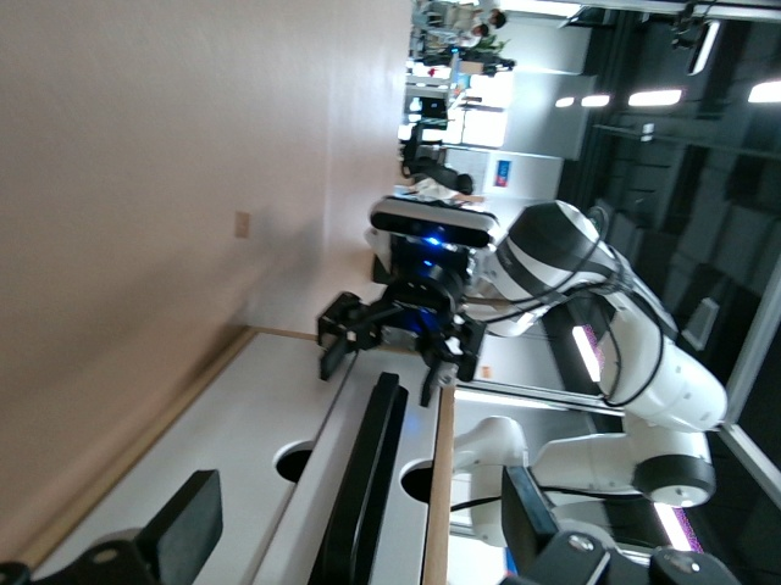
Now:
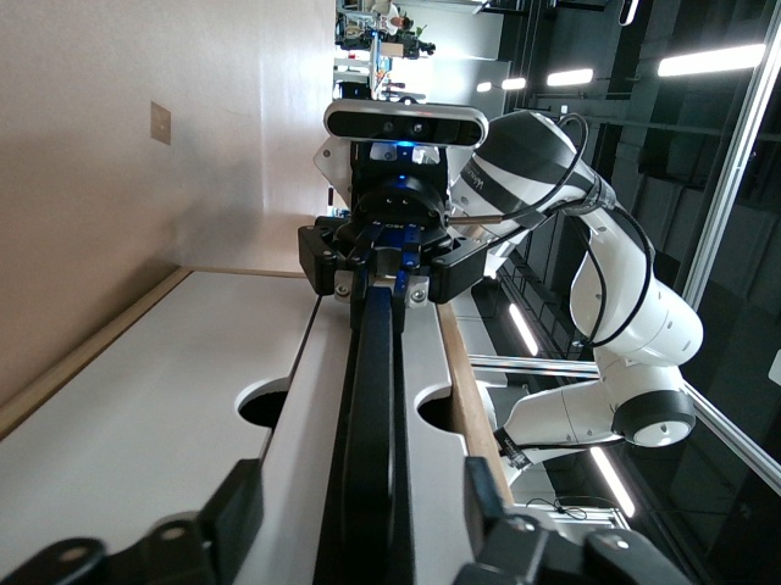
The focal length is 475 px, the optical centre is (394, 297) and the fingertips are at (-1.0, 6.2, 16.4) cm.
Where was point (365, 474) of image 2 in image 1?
[340, 533]
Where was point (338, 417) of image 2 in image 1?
[343, 479]
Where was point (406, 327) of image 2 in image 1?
[412, 400]
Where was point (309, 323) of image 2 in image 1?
[337, 391]
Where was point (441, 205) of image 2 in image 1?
[459, 287]
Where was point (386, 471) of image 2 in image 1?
[353, 534]
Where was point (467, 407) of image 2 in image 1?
[437, 483]
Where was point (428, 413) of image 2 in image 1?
[411, 481]
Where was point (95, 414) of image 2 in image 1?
[183, 458]
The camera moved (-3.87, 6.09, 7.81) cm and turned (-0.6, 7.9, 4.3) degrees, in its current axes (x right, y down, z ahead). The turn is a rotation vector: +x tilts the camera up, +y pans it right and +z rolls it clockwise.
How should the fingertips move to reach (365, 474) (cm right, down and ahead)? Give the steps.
In image 1: (340, 533)
Lens distortion: small
Corrected for the turn = (340, 533) rotated by (0.6, -7.9, -4.3) degrees = (291, 538)
Shift in x = 291 - 365 = -74 px
Pixels from centre = 291 - 394 = -103 px
Depth = (focal length · move right - pixels from centre · move ahead) / shift = (475 · (-3.87) - (-103) · 7.81) / (-74) = (-1838.25 - (-804.43)) / (-74) = -1033.82 / (-74) = 14.0 cm
Right of the camera = (x - centre x) · depth / focal length = (365 - 394) · 14.0 / 475 = -0.9 cm
Down from the camera = (y - centre y) · depth / focal length = (474 - 297) · 14.0 / 475 = 5.2 cm
From the fingertips = (right, down, depth) - fingertips = (-0.9, 5.2, 14.0) - (-1.0, 6.2, 16.4) = (0.1, -1.0, -2.4) cm
Between the fingers? maybe
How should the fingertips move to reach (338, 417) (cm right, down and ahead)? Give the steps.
In image 1: (343, 479)
Lens distortion: small
Corrected for the turn = (343, 479) rotated by (0.6, -7.9, -4.3) degrees = (290, 483)
Shift in y = 483 - 417 = 66 px
Pixels from centre = 483 - 297 = 186 px
Depth = (focal length · move down - pixels from centre · move ahead) / shift = (475 · 6.09 - 186 · 7.81) / 66 = (2892.75 - 1452.66) / 66 = 1440.09 / 66 = 21.8 cm
Right of the camera = (x - centre x) · depth / focal length = (338 - 394) · 21.8 / 475 = -2.6 cm
Down from the camera = (y - centre y) · depth / focal length = (417 - 297) · 21.8 / 475 = 5.5 cm
From the fingertips = (right, down, depth) - fingertips = (-2.6, 5.5, 21.8) - (-1.0, 6.2, 16.4) = (-1.6, -0.7, 5.4) cm
Between the fingers? no
